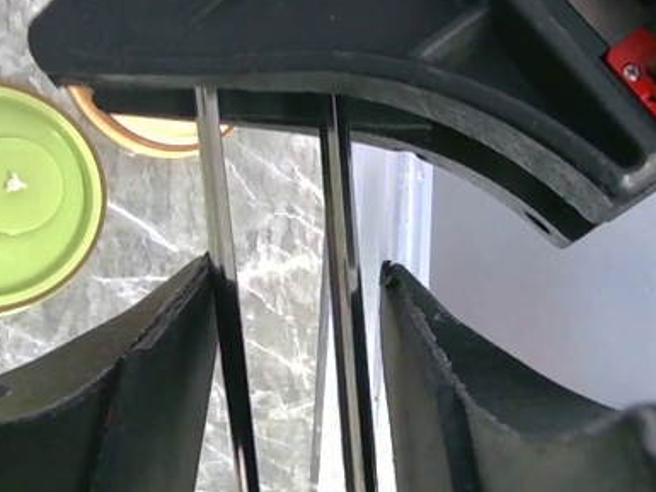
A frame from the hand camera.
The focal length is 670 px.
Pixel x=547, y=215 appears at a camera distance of 14 centimetres.
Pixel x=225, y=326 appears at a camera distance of 13 centimetres.
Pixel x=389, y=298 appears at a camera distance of 13 centimetres.
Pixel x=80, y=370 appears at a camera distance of 9 centimetres.
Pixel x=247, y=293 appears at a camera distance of 41 centimetres.
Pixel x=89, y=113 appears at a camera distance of 35 centimetres.
